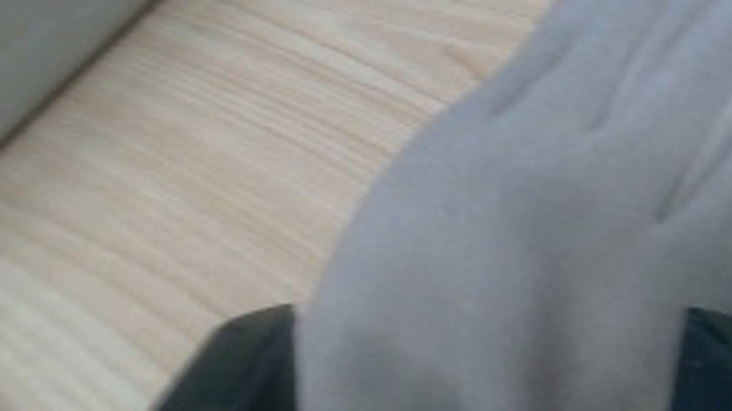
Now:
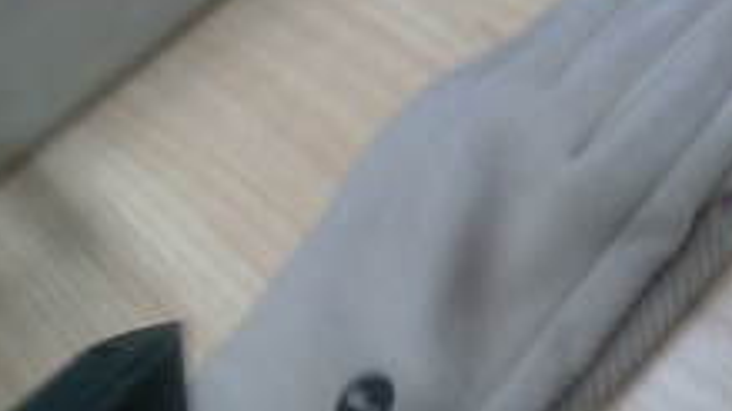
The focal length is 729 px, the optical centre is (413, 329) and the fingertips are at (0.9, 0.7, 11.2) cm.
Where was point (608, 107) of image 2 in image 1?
[694, 144]
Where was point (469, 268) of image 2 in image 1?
[542, 400]
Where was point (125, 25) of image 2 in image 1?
out of view
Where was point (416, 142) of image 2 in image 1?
[421, 216]
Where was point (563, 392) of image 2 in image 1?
out of view
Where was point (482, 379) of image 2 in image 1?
out of view
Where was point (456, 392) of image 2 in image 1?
out of view
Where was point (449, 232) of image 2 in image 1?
[504, 350]
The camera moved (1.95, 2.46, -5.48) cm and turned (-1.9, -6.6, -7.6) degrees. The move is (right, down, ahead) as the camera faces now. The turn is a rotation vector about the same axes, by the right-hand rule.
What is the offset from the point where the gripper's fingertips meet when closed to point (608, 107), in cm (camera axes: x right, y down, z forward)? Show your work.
In image 1: (694, 144)
Lens distortion: small
With the camera's turn undone = (694, 144) rotated by (1.9, 6.6, 7.6) degrees = (824, 154)
Parallax in x = 824 − 608 = 216 px
Pixels from centre = 824 − 413 = 411 px
Depth = (focal length × move right − pixels from centre × move ahead) / parallax = (729 × 1.95 − 411 × (-5.48)) / 216 = (1421.55 − (-2252.28)) / 216 = 3673.83 / 216 = 17.0 cm
Right of the camera = (x − centre x) × depth / focal length = (608 − 413) × 17.0 / 729 = 4.5 cm
Down from the camera = (y − centre y) × depth / focal length = (107 − 329) × 17.0 / 729 = -5.2 cm
Offset = (right, down, depth) − fingertips = (4.5, -5.2, 17.0) − (0.9, 0.7, 11.2) = (3.6, -5.9, 5.8) cm
Between the fingers? no
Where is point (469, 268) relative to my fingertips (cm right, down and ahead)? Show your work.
In image 1: (542, 400)
Lens distortion: small
With the camera's turn undone = (542, 400) rotated by (1.9, 6.6, 7.6) degrees = (621, 400)
Parallax in x = 621 − 469 = 152 px
Pixels from centre = 621 − 413 = 208 px
Depth = (focal length × move right − pixels from centre × move ahead) / parallax = (729 × 1.95 − 208 × (-5.48)) / 152 = (1421.55 − (-1139.84)) / 152 = 2561.39 / 152 = 16.9 cm
Right of the camera = (x − centre x) × depth / focal length = (469 − 413) × 16.9 / 729 = 1.3 cm
Down from the camera = (y − centre y) × depth / focal length = (268 − 329) × 16.9 / 729 = -1.4 cm
Offset = (right, down, depth) − fingertips = (1.3, -1.4, 16.9) − (0.9, 0.7, 11.2) = (0.4, -2.1, 5.7) cm
Between the fingers? no
